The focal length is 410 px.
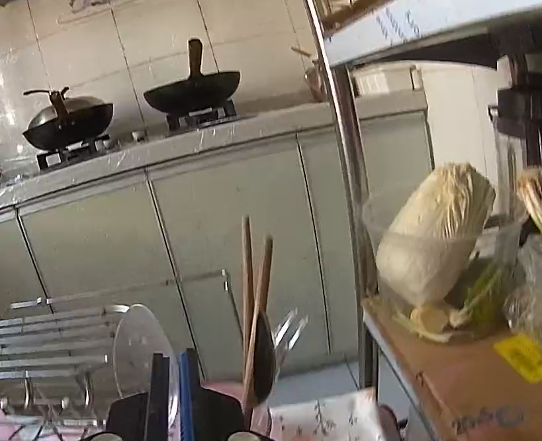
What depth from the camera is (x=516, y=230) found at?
42.3 cm

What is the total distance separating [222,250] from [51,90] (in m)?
1.01

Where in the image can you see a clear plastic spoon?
(139, 345)

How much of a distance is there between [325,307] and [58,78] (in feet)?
4.29

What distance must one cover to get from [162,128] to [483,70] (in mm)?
1170

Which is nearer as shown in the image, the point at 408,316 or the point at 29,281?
the point at 408,316

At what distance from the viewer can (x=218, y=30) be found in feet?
4.77

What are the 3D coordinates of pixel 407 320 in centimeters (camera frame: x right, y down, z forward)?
(18.8, 12.7, 51.3)

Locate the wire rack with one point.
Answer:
(32, 345)

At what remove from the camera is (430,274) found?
1.502 feet

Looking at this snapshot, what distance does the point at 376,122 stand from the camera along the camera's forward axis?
1047mm

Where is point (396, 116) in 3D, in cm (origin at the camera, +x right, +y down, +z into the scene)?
(35.0, -28.1, 104.9)

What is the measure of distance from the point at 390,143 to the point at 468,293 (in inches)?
26.49

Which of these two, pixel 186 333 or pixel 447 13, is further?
pixel 186 333

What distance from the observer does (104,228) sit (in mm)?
1021

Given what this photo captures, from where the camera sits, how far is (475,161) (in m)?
0.88

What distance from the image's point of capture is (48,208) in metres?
0.98

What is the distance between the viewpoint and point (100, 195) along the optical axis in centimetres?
99.9

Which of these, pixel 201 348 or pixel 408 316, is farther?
pixel 201 348
